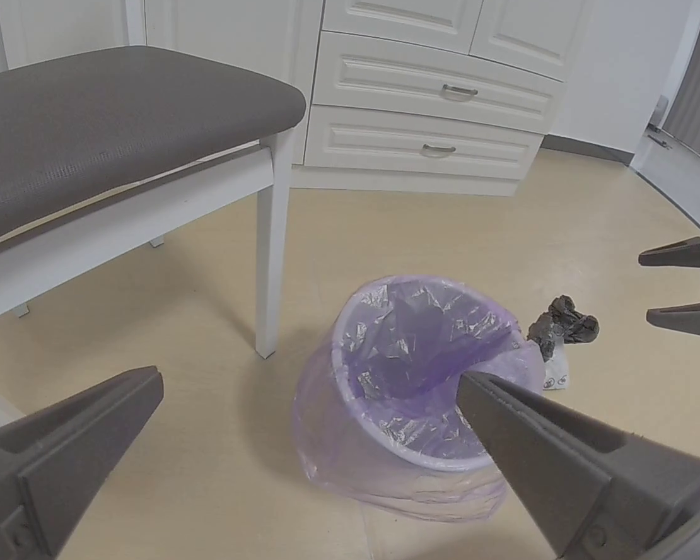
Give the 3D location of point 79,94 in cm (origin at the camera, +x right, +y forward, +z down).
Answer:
(-22.7, 18.7, -14.8)

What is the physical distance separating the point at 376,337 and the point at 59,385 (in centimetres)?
51.3

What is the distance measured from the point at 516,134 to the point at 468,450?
983 millimetres

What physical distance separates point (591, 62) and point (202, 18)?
193.3cm

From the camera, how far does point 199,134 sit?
0.604 feet

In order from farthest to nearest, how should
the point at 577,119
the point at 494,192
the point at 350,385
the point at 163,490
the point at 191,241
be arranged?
1. the point at 577,119
2. the point at 494,192
3. the point at 191,241
4. the point at 163,490
5. the point at 350,385

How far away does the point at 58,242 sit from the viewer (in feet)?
0.52

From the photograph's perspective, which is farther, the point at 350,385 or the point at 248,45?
the point at 248,45

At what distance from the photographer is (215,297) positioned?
614 millimetres

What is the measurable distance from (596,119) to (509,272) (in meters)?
1.62

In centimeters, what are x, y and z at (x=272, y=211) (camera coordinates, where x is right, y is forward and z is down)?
(-8.2, 33.4, -7.1)

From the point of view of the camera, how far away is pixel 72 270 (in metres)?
0.17

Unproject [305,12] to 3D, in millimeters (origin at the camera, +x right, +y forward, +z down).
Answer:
(-83, 556, -577)

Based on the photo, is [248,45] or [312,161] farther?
[312,161]

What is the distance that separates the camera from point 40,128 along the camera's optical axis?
5.51 inches

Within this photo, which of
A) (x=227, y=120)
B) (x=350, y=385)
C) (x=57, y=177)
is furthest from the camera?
(x=350, y=385)

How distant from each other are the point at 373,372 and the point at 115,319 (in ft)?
1.56

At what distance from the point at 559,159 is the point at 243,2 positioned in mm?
1801

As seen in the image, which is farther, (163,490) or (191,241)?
(191,241)

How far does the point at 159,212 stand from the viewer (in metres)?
0.21

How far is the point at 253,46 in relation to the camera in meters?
0.59

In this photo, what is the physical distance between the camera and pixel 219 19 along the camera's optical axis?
0.52 meters

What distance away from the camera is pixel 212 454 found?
432 mm
